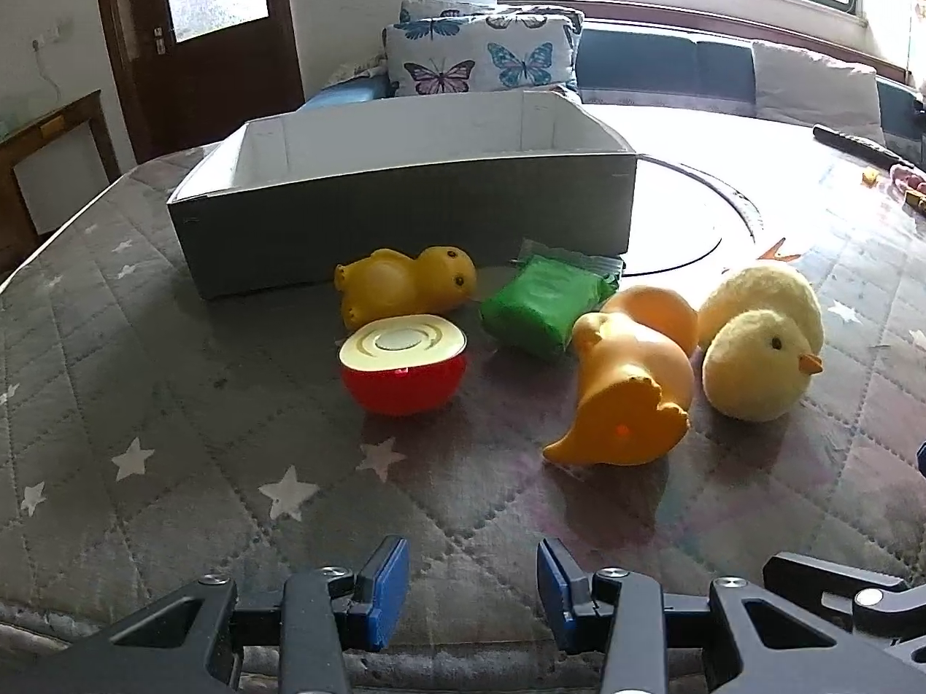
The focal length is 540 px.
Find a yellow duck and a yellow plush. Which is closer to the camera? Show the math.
Yellow duck: at (391, 282), depth: about 25.3 cm
Yellow plush: at (760, 325), depth: about 19.5 cm
Depths: 19.5 < 25.3
Answer: yellow plush
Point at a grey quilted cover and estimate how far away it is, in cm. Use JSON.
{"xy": [120, 437], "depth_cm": 23.5}
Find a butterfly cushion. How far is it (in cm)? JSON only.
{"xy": [513, 49], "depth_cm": 142.1}
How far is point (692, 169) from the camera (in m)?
0.452
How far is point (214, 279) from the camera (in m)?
0.301
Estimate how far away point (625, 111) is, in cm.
61.7
